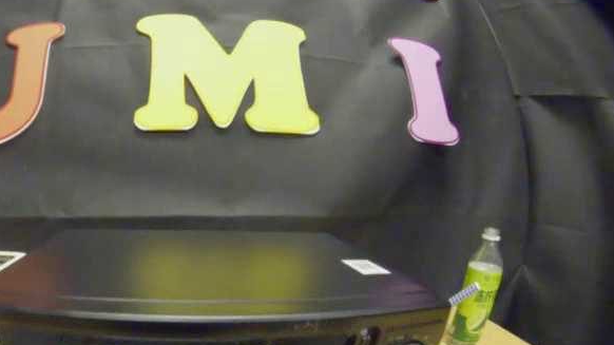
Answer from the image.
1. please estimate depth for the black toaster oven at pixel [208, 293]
About 18.9 centimeters.
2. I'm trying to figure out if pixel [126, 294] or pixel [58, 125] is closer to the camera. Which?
Pixel [126, 294] is nearer the lens.
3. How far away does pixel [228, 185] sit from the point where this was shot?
59.2 centimeters.
